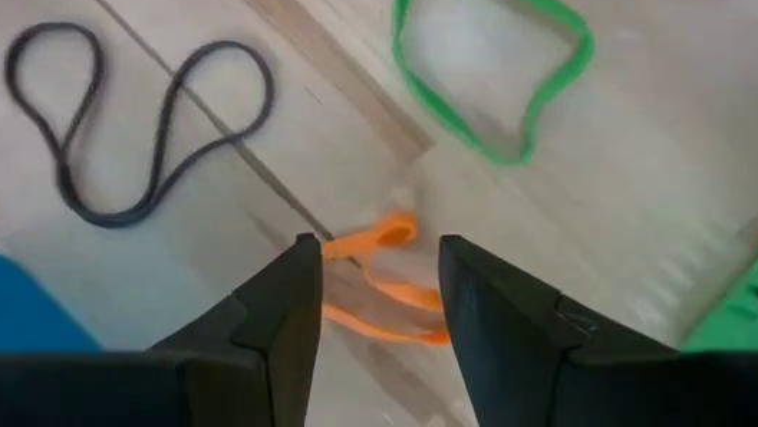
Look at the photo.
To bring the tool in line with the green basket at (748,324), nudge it right.
